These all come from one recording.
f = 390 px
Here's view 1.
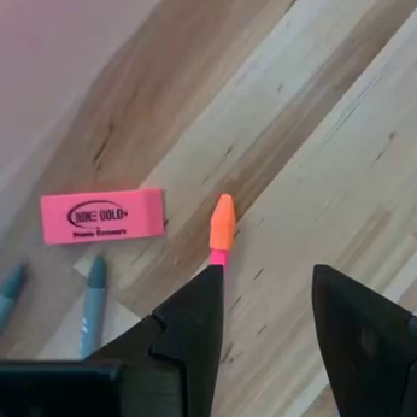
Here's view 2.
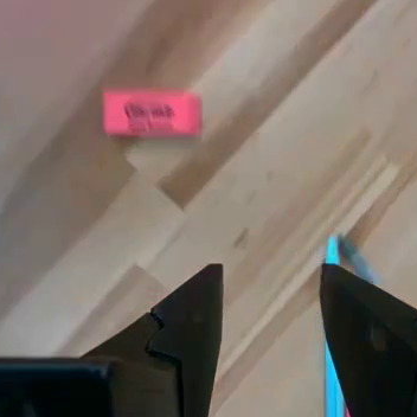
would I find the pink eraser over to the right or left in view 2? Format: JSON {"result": "left"}
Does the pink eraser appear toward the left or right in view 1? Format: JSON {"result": "left"}
